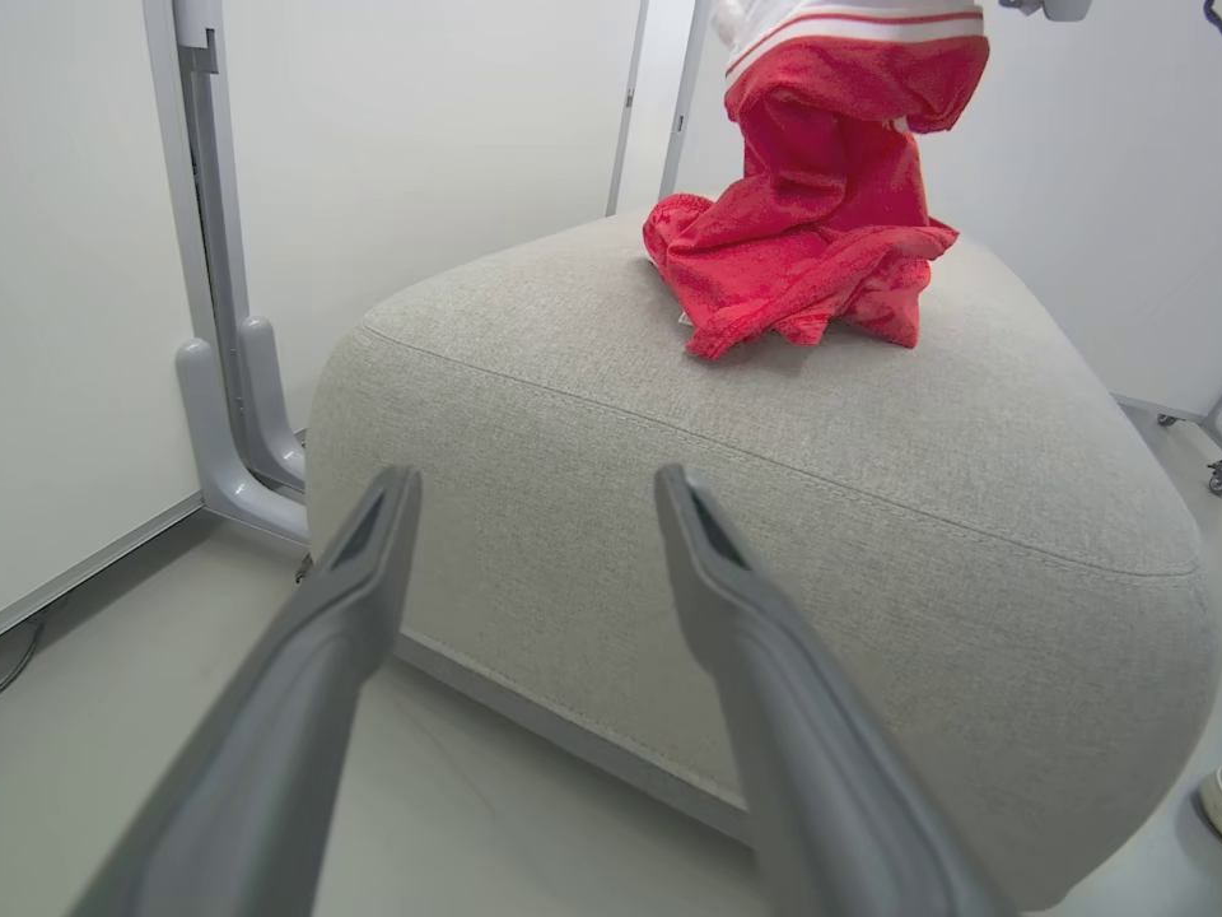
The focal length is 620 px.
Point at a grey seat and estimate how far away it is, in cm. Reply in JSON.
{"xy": [886, 508], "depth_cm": 29.6}
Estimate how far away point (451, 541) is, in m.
0.404
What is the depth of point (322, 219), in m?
0.689
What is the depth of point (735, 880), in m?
0.450
